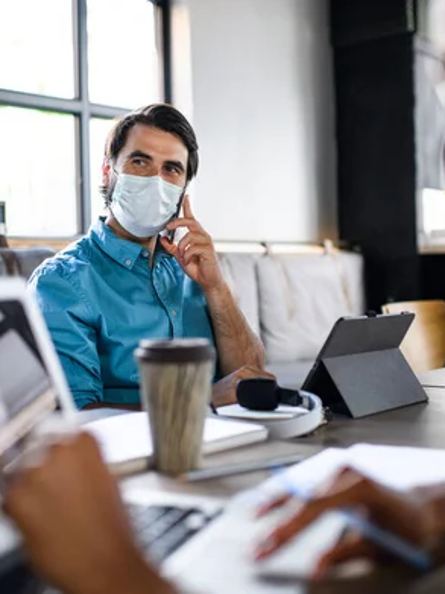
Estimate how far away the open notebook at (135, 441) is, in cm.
101.4
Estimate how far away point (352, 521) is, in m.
0.61
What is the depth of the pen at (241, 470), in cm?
88.2
